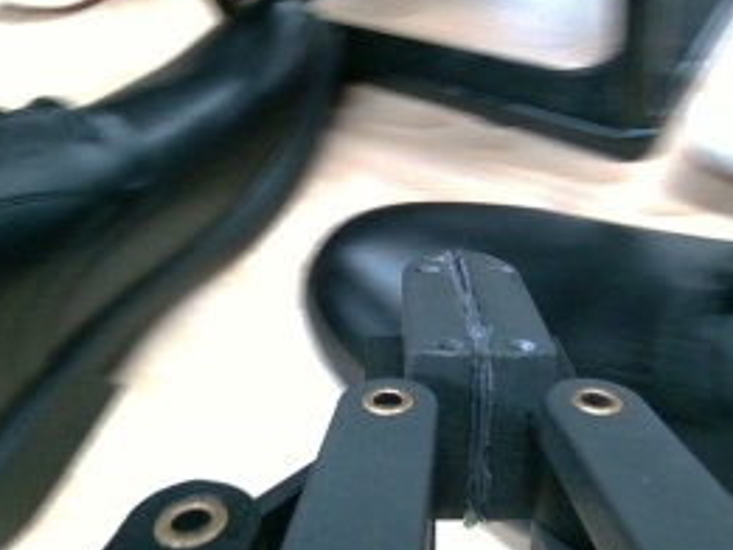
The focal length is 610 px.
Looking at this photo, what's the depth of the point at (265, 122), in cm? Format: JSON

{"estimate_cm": 26.8}

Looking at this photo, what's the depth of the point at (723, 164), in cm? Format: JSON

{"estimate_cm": 19.8}

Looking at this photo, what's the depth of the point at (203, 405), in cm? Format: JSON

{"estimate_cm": 24.1}

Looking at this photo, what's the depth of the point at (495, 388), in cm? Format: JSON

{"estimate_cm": 7.9}

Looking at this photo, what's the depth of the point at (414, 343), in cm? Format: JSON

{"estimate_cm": 8.2}

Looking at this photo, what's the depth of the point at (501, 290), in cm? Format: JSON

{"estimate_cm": 9.6}

